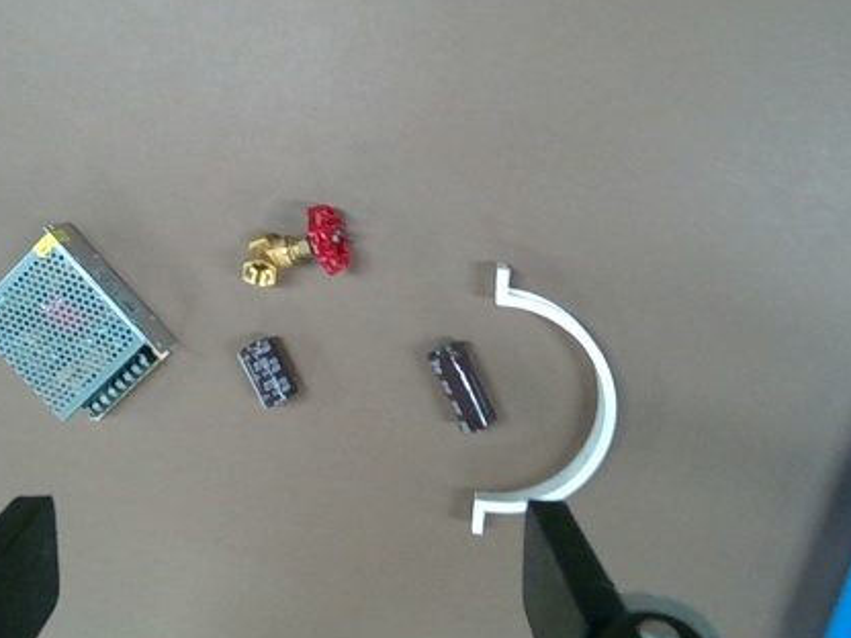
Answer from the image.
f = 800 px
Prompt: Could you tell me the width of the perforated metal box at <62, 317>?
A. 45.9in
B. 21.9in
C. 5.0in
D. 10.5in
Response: C. 5.0in

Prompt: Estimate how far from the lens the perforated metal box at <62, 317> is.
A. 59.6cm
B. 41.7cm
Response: A. 59.6cm

